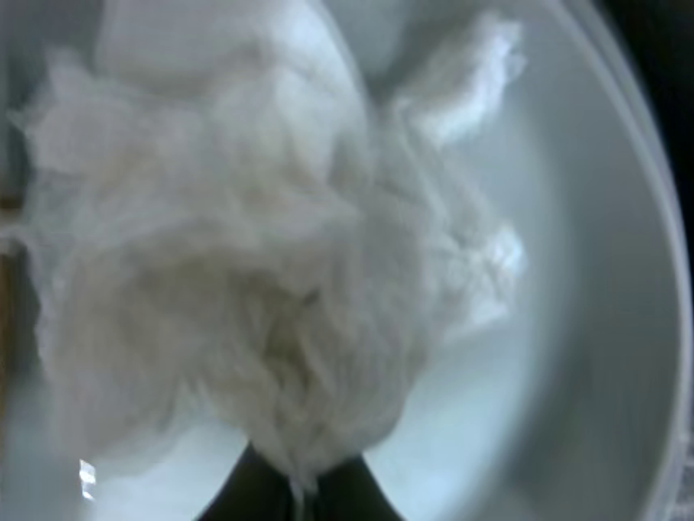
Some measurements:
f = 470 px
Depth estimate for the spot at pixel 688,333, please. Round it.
0.09 metres, roughly.

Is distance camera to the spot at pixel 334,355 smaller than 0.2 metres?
yes

